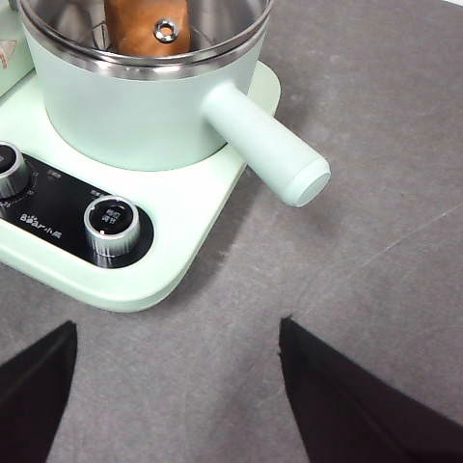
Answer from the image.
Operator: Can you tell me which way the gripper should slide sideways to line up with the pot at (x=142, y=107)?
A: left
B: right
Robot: A
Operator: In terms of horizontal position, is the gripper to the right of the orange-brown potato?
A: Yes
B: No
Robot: A
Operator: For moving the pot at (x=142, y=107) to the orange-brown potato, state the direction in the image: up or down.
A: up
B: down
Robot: A
